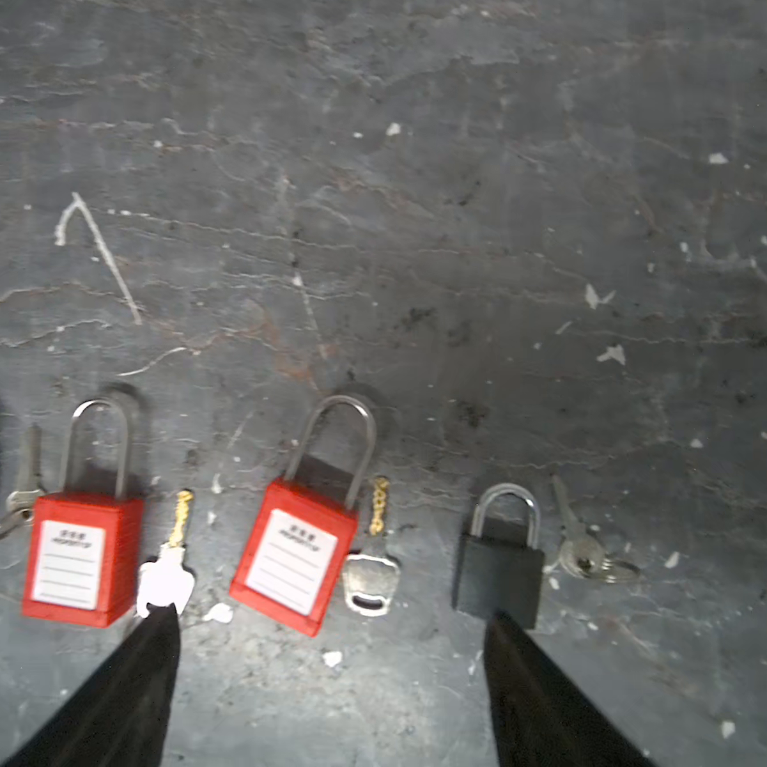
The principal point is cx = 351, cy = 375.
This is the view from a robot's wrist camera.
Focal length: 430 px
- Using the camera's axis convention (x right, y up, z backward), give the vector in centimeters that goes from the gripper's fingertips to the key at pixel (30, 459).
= (-13.8, 1.7, -10.8)
